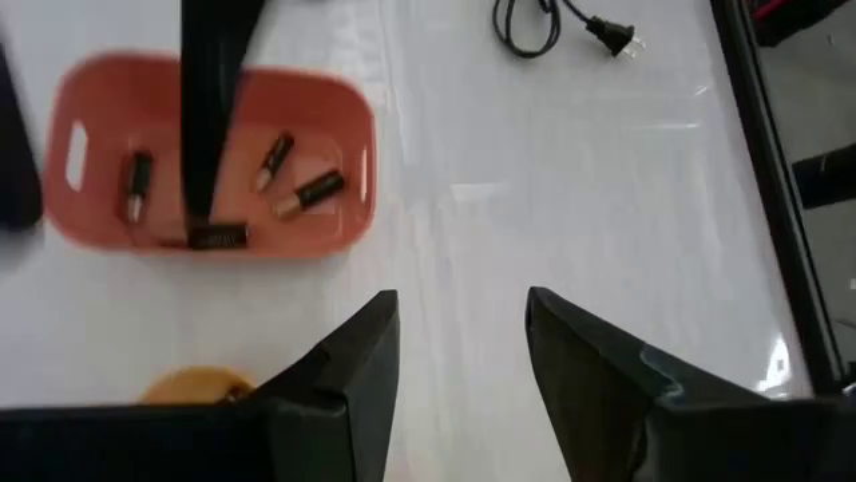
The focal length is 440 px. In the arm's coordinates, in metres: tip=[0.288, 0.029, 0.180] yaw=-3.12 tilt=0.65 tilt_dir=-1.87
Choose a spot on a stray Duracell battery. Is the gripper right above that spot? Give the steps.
Stray Duracell battery: at (141, 169)
Where the gripper would land: (378, 338)
Offset right in the picture ≈ -0.144 m
Offset up in the picture ≈ 0.095 m
Picture right, in the arm's axes = (cos(yaw), sin(yaw)) = (cos(-3.12), sin(-3.12)) = (-1.000, -0.022)
Picture up, in the arm's axes = (-sin(yaw), cos(yaw)) = (0.022, -1.000)
Move = offset right × picture right + offset up × picture up = -0.144 × (-1.000, -0.022) + 0.095 × (0.022, -1.000) = (0.146, -0.092) m
Target = tip + move = (0.288, 0.029) + (0.146, -0.092) = (0.434, -0.063) m
Distance to move = √(0.146² + (-0.092)²) = 0.173 m
Lined up (within 0.02 m)? 0.173 ≥ 0.02, so no
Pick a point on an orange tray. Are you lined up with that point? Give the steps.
Orange tray: at (117, 107)
Where the gripper would land: (378, 338)
Offset right in the picture ≈ -0.152 m
Offset up in the picture ≈ 0.121 m
Picture right, in the arm's axes = (cos(yaw), sin(yaw)) = (cos(-3.12), sin(-3.12)) = (-1.000, -0.022)
Picture up, in the arm's axes = (-sin(yaw), cos(yaw)) = (0.022, -1.000)
Move = offset right × picture right + offset up × picture up = -0.152 × (-1.000, -0.022) + 0.121 × (0.022, -1.000) = (0.155, -0.118) m
Target = tip + move = (0.288, 0.029) + (0.155, -0.118) = (0.443, -0.089) m
Distance to move = √(0.155² + (-0.118)²) = 0.195 m
Lined up (within 0.02 m)? 0.195 ≥ 0.02, so no
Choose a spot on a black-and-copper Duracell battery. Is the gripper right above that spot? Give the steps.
Black-and-copper Duracell battery: at (328, 182)
Where the gripper would land: (378, 338)
Offset right in the picture ≈ -0.037 m
Offset up in the picture ≈ 0.096 m
Picture right, in the arm's axes = (cos(yaw), sin(yaw)) = (cos(-3.12), sin(-3.12)) = (-1.000, -0.022)
Picture up, in the arm's axes = (-sin(yaw), cos(yaw)) = (0.022, -1.000)
Move = offset right × picture right + offset up × picture up = -0.037 × (-1.000, -0.022) + 0.096 × (0.022, -1.000) = (0.039, -0.095) m
Target = tip + move = (0.288, 0.029) + (0.039, -0.095) = (0.327, -0.066) m
Distance to move = √(0.039² + (-0.095)²) = 0.103 m
Lined up (within 0.02 m)? 0.103 ≥ 0.02, so no
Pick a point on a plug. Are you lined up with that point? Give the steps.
Plug: at (613, 34)
Where the gripper would land: (378, 338)
Offset right in the picture ≈ 0.187 m
Offset up in the picture ≈ 0.249 m
Picture right, in the arm's axes = (cos(yaw), sin(yaw)) = (cos(-3.12), sin(-3.12)) = (-1.000, -0.022)
Picture up, in the arm's axes = (-sin(yaw), cos(yaw)) = (0.022, -1.000)
Move = offset right × picture right + offset up × picture up = 0.187 × (-1.000, -0.022) + 0.249 × (0.022, -1.000) = (-0.182, -0.253) m
Target = tip + move = (0.288, 0.029) + (-0.182, -0.253) = (0.106, -0.224) m
Distance to move = √((-0.182)² + (-0.253)²) = 0.312 m
Lined up (within 0.02 m)? 0.312 ≥ 0.02, so no
